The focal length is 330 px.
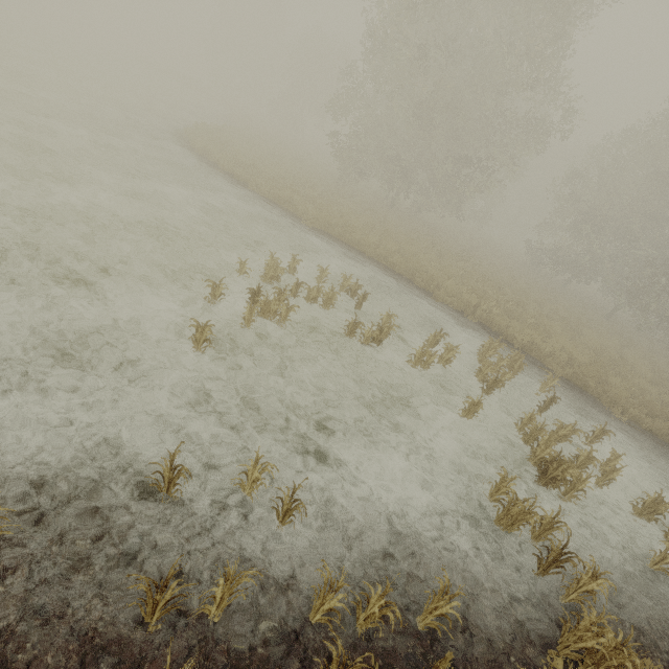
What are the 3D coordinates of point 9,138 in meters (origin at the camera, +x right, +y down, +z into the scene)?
(-9.85, -5.95, 10.15)

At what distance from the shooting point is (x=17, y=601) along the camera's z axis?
260 cm

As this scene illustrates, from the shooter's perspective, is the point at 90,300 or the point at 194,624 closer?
the point at 194,624

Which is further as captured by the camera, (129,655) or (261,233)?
(261,233)

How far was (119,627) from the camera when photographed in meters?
2.69

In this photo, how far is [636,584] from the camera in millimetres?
5320

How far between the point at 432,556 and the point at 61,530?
4120mm

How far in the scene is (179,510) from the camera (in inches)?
142

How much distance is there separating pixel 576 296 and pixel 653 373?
1318cm

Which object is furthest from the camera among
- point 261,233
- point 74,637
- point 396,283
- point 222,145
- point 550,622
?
point 222,145

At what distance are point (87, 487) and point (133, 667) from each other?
65.9 inches

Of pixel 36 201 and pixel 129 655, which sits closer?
pixel 129 655

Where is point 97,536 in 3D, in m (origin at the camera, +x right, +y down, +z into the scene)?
(-2.23, 1.90, 3.15)

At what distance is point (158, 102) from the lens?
86.2ft

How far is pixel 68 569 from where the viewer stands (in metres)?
2.88

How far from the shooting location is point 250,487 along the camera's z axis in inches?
155

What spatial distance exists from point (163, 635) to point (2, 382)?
3490mm

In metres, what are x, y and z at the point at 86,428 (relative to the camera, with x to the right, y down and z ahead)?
(-2.96, 1.11, 3.99)

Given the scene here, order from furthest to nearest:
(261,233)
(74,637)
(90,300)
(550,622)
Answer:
(261,233)
(90,300)
(550,622)
(74,637)

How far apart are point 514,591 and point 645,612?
2386 millimetres

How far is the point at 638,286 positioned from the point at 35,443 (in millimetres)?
28145

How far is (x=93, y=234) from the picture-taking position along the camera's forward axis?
7.73 metres

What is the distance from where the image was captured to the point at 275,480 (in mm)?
4391
